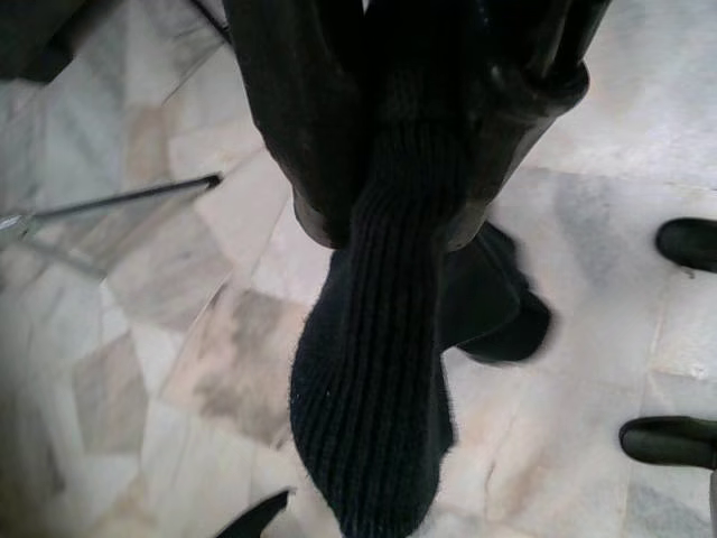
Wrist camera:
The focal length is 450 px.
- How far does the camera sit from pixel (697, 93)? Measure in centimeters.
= 63.3
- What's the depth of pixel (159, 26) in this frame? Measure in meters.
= 0.961
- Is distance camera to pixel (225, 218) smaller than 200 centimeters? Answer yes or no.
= yes
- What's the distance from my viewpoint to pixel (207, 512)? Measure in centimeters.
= 95.9
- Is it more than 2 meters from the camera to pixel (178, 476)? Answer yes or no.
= no
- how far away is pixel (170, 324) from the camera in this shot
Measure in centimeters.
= 98.1
